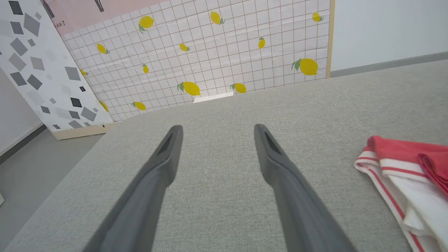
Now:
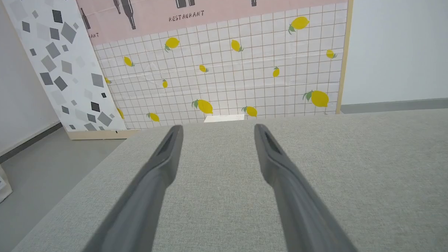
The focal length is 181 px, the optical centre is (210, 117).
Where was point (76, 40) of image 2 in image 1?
[42, 32]
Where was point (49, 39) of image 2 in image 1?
[12, 34]
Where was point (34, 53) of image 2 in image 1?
[0, 53]
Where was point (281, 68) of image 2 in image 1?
[267, 38]
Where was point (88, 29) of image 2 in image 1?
[52, 18]
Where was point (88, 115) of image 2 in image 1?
[70, 112]
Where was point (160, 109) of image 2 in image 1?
[144, 96]
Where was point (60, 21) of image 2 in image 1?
[20, 12]
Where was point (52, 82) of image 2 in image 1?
[25, 82]
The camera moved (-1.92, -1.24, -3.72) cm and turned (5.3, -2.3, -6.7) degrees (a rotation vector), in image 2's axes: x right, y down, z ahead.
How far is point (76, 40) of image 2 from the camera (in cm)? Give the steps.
Same point in image 1: (42, 32)
Lens distortion: too large to triangulate
Estimated depth ≈ 101.6 cm
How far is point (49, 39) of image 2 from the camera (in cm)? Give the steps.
Same point in image 1: (12, 34)
Lens distortion: too large to triangulate
Estimated depth ≈ 104.7 cm
